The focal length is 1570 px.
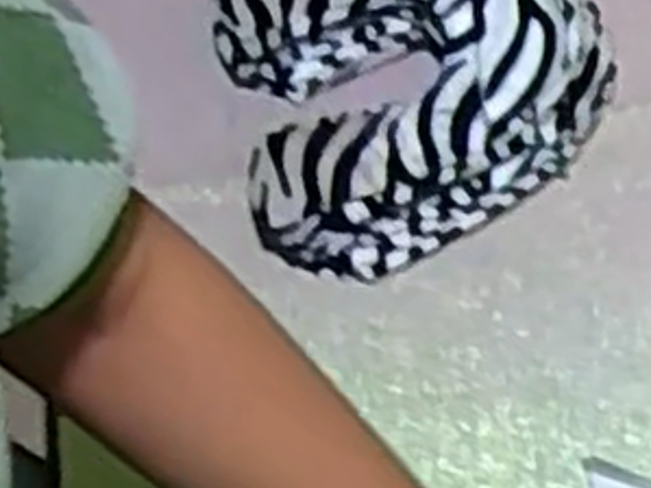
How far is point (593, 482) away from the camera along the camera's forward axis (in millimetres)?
699

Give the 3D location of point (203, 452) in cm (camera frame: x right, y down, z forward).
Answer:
(-3.6, 6.2, 47.6)

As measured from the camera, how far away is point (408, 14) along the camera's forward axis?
0.77 meters

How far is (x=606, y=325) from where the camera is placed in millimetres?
728

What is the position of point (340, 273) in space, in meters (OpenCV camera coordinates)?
(0.007, 0.014, 0.741)

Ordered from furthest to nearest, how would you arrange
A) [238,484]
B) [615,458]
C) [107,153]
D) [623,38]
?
[623,38]
[615,458]
[238,484]
[107,153]

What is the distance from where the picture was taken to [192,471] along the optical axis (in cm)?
48.4

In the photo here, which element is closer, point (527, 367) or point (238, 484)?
point (238, 484)

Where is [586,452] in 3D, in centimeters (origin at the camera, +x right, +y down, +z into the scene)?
(11.8, 9.4, 70.5)

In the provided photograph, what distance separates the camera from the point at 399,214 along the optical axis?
2.408 feet

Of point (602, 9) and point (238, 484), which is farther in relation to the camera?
point (602, 9)

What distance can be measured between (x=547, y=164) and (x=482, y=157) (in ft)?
0.12

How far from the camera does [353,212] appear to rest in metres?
0.73

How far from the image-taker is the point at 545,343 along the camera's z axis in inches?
28.60

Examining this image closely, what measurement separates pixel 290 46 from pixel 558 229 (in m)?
0.16

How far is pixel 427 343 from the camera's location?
2.392 feet

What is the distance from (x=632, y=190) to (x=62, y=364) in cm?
36.8

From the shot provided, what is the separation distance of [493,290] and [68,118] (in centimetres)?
37.2

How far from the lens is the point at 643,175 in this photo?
76.0 cm

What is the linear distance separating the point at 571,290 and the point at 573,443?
0.245 feet

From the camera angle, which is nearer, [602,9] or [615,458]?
[615,458]

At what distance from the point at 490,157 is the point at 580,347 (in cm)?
9.8

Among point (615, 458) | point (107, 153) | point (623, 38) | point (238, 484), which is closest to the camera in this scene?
point (107, 153)
